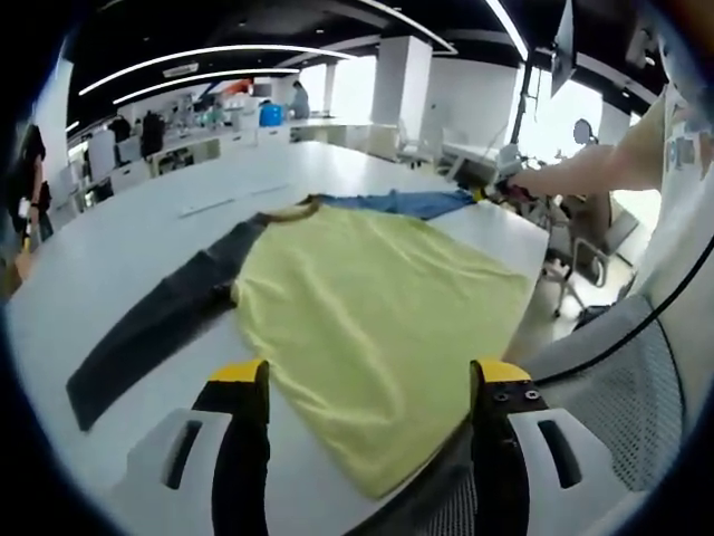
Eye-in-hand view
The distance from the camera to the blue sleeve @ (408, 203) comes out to 50.1 centimeters.
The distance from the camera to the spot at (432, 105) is 386.5 centimeters.
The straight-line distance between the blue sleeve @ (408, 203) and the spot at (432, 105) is 472.3 centimeters.
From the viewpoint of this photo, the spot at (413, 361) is 20.2 centimeters away.
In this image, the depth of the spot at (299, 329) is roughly 21.8 centimeters.
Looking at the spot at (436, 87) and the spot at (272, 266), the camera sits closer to the spot at (272, 266).
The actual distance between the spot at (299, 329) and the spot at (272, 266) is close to 10.8 centimeters.
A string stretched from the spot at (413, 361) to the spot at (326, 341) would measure 8.3 centimeters.
